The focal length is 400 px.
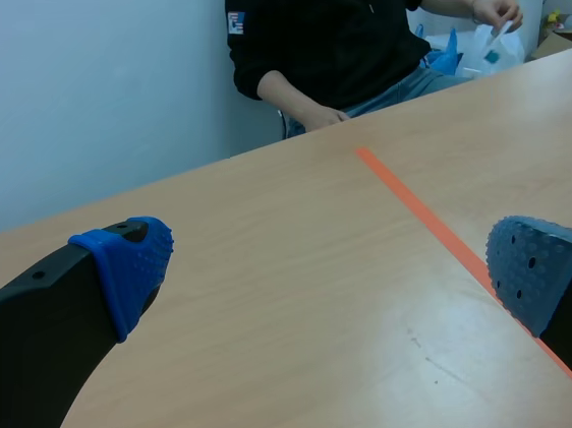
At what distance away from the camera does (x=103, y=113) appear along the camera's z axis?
87.3cm

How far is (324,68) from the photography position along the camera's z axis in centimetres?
92.7

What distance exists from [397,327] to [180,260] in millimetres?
256

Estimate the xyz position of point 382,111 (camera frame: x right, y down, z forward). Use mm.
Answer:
(160, -171, 659)

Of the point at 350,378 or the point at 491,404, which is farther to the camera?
the point at 350,378

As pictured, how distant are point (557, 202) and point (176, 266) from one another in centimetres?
43.4

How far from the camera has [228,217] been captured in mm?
519

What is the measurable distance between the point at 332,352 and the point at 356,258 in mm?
112

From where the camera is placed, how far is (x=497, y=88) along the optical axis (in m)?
0.648

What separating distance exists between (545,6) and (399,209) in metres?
2.388

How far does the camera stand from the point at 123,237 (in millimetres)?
92

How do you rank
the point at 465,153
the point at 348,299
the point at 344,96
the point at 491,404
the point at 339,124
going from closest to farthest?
the point at 491,404
the point at 348,299
the point at 465,153
the point at 339,124
the point at 344,96

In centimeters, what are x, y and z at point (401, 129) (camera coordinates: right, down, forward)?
(17.6, -12.9, 60.5)

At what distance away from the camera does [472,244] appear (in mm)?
409

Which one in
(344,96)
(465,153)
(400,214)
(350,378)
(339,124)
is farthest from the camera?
(344,96)

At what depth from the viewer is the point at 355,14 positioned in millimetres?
883

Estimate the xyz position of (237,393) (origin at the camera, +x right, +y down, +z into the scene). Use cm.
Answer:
(-4.1, 15.2, 33.6)

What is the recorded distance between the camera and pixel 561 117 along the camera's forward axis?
55.3 centimetres

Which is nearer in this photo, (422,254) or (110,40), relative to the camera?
(422,254)

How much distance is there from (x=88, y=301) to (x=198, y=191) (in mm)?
503

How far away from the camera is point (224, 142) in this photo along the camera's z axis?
108.3 centimetres

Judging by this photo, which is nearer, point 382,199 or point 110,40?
point 382,199

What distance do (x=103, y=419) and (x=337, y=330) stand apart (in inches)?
8.44
